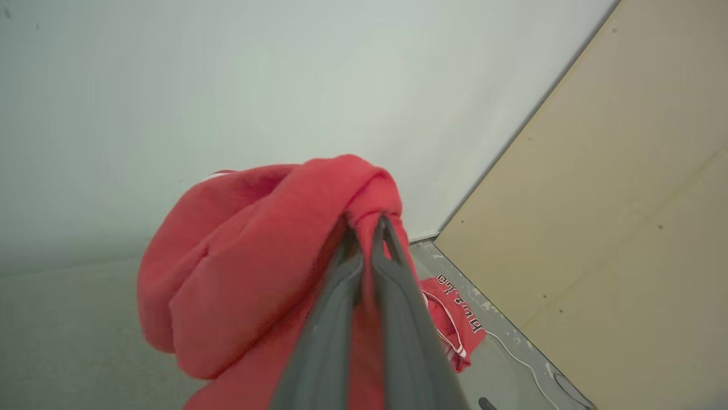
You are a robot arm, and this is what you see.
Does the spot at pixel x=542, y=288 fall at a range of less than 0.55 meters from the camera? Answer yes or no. no
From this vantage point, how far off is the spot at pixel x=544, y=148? 0.939 meters
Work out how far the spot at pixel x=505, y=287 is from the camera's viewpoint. 1.028 meters
